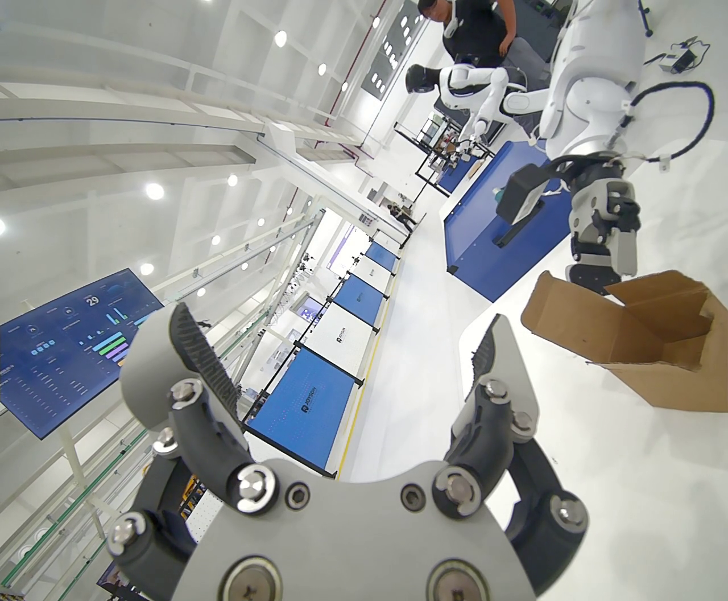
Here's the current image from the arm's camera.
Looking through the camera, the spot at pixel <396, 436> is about 227.6 centimeters away.
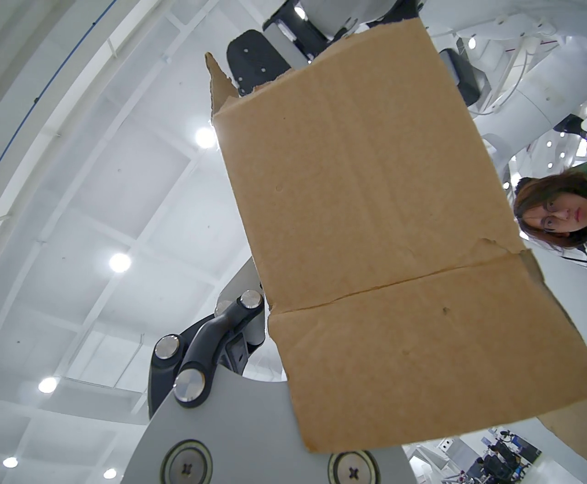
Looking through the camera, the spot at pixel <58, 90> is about 306.9 centimeters away.
